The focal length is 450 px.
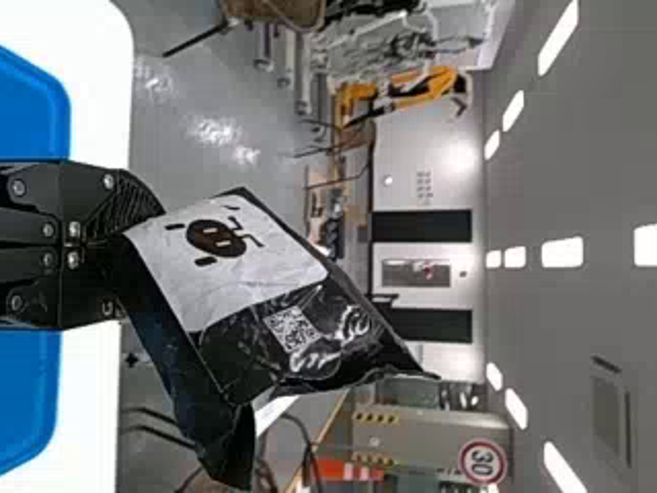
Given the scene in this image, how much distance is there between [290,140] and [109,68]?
3.540 m

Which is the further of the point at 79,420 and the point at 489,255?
the point at 489,255

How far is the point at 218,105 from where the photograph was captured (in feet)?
8.645

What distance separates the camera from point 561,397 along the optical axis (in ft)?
15.895

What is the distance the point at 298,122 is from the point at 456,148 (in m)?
4.817

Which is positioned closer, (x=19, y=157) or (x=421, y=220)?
(x=19, y=157)

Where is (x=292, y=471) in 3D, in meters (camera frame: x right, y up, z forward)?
(-0.354, -2.189, 4.298)

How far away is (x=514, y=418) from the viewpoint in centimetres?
698.6

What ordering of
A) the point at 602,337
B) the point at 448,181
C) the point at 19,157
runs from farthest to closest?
the point at 448,181 > the point at 602,337 > the point at 19,157

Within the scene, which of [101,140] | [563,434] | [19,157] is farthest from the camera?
[563,434]

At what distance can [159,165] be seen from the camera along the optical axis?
2050mm

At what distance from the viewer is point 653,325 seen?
120.45 inches

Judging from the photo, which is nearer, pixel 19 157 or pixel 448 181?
pixel 19 157

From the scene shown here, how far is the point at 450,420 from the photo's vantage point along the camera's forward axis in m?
7.251

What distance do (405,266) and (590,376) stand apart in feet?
15.957

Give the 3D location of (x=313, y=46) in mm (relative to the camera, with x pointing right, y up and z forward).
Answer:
(-153, 1938, 4272)

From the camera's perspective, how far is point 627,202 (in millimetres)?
3446

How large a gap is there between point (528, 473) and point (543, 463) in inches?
29.37

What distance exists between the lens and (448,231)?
8.534 metres

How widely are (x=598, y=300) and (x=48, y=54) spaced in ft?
14.428

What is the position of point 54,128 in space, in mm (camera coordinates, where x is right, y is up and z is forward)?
(-242, 104, 375)

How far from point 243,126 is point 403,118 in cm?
605.8

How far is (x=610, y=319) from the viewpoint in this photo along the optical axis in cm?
369.5
